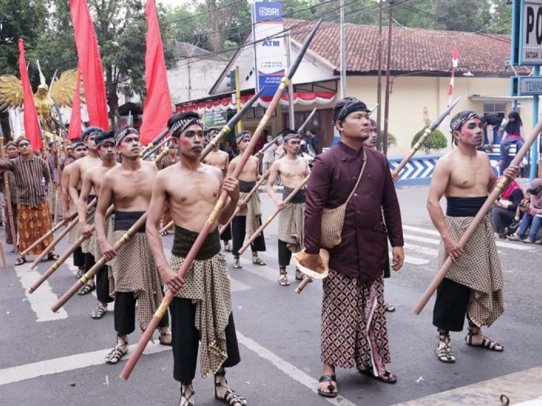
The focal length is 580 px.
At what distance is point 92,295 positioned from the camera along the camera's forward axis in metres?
7.38

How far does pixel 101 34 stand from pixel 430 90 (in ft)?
48.2

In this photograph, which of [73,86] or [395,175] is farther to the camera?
[73,86]

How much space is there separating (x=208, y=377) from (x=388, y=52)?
17.8 meters

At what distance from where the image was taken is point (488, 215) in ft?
16.3

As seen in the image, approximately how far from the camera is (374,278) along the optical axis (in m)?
4.26

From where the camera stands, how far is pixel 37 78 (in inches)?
1101

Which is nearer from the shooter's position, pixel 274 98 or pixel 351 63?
pixel 274 98

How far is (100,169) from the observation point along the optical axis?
6012 millimetres

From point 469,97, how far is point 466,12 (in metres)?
17.1

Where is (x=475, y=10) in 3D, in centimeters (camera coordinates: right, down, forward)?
(1413, -1336, 4024)

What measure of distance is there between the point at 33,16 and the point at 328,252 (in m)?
25.6

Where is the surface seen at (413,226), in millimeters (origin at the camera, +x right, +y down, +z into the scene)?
(2961, 490, 12055)

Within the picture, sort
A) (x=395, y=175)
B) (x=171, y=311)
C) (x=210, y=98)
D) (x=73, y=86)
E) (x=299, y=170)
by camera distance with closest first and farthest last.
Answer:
1. (x=171, y=311)
2. (x=395, y=175)
3. (x=299, y=170)
4. (x=73, y=86)
5. (x=210, y=98)

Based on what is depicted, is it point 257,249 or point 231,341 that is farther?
point 257,249

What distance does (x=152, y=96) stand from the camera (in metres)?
6.06

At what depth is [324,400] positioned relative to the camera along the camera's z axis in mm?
4167

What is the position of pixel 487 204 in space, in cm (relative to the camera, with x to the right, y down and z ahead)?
(170, 1, 458)

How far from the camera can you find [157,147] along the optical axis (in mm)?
6953

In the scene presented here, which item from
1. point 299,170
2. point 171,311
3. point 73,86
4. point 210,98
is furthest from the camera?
point 210,98

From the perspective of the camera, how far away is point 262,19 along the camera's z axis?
19146 mm

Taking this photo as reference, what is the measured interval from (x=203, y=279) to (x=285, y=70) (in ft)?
49.8

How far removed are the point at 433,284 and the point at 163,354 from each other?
2.45 meters
